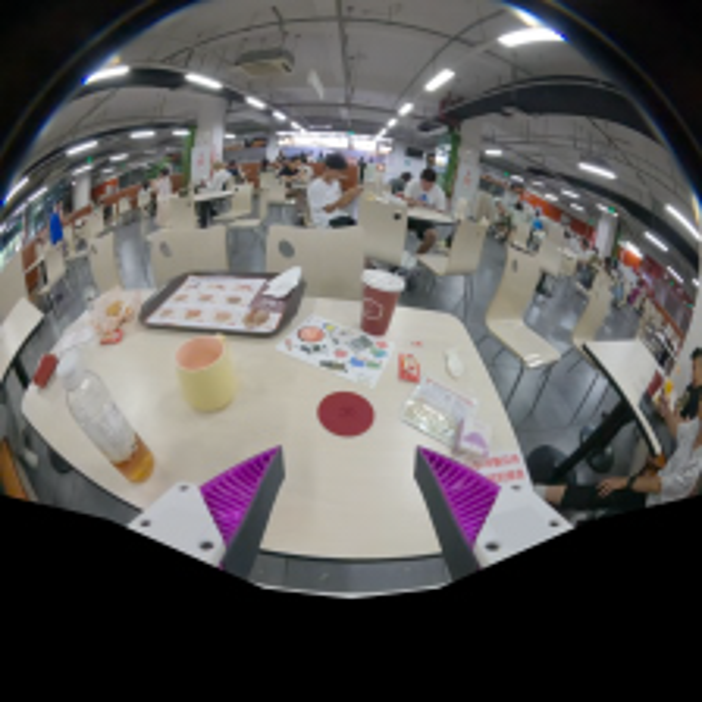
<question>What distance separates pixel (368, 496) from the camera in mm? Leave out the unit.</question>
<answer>325</answer>
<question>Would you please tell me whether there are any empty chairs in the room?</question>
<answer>Yes, there are empty chairs in the room.</answer>
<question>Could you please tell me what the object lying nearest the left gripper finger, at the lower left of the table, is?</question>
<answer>A clear plastic bottle</answer>
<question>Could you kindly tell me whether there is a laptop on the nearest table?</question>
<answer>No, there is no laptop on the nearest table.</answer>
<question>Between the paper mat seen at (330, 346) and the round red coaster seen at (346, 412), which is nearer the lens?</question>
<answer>round red coaster</answer>
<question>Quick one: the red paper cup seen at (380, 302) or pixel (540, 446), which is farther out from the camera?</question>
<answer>pixel (540, 446)</answer>
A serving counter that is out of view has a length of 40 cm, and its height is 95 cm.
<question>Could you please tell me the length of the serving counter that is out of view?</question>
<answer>The serving counter is 40 cm long.</answer>
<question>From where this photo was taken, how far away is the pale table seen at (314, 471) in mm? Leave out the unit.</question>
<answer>347</answer>
